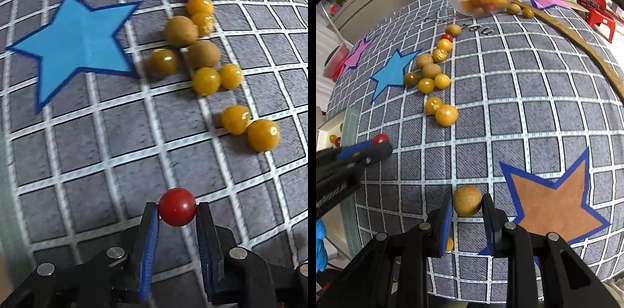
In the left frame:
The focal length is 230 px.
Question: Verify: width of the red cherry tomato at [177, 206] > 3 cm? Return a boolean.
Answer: False

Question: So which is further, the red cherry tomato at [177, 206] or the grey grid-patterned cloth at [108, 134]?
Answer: It's the grey grid-patterned cloth.

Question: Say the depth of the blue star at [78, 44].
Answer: Looks like 16.6 cm.

